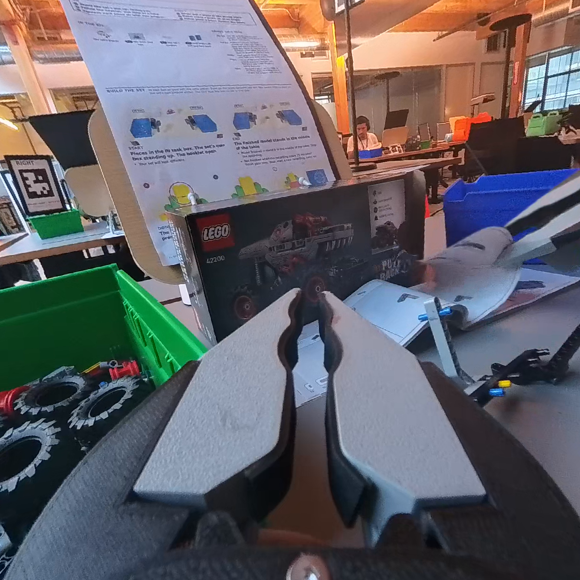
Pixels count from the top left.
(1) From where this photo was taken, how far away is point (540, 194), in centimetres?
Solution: 45.1
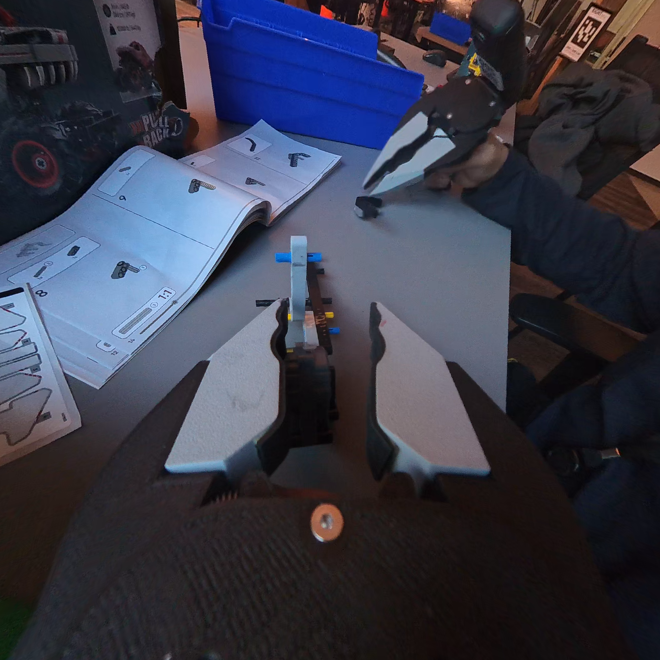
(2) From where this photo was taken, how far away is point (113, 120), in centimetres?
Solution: 22.1
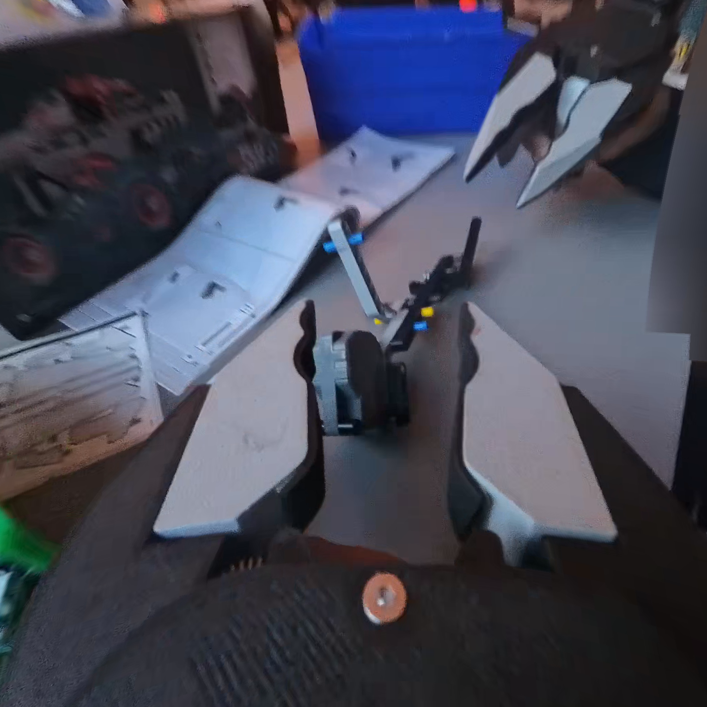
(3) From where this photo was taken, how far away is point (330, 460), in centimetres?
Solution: 19.1
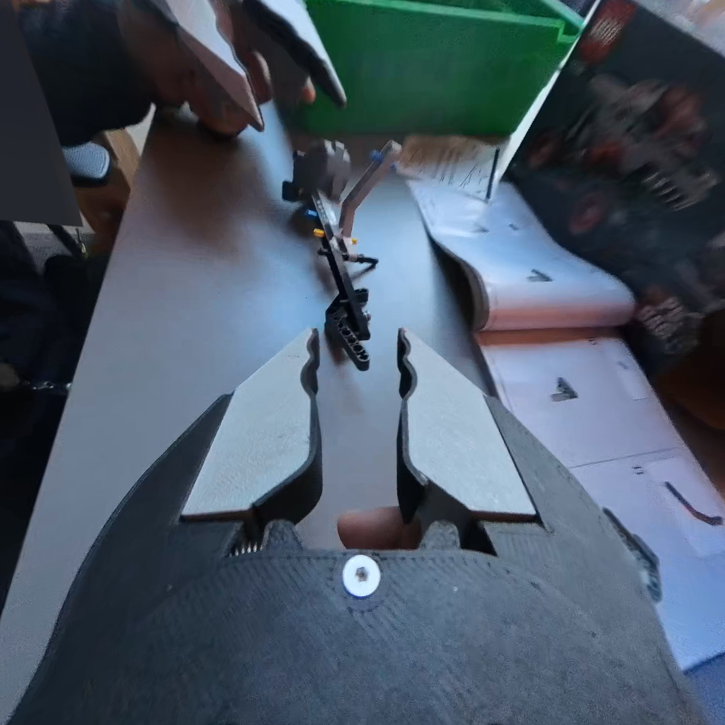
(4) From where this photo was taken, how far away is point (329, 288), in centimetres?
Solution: 23.4
